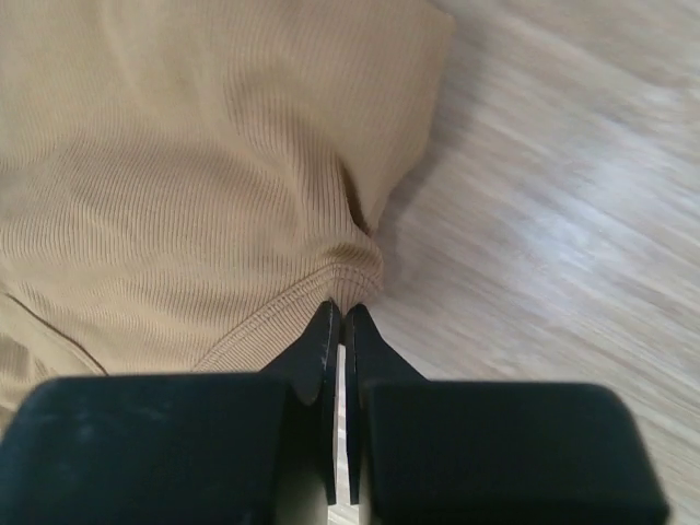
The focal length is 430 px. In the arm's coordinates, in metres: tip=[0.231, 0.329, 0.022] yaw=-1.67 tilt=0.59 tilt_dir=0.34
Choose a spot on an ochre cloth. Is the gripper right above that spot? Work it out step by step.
Ochre cloth: at (205, 153)
Where the gripper would land: (349, 304)
Offset right in the picture: about -0.049 m
Offset up in the picture: about 0.052 m
Picture right, in the arm's axes = (cos(yaw), sin(yaw)) = (cos(-1.67), sin(-1.67)) = (-0.099, -0.995)
Picture up, in the arm's axes = (-sin(yaw), cos(yaw)) = (0.995, -0.099)
Move = offset right * picture right + offset up * picture up = -0.049 * (-0.099, -0.995) + 0.052 * (0.995, -0.099) = (0.057, 0.044) m
Target = tip + move = (0.231, 0.329) + (0.057, 0.044) = (0.288, 0.373) m
Length of the move = sqrt(0.057^2 + 0.044^2) = 0.072 m
Lined up (within 0.02 m)? 0.072 >= 0.02, so no
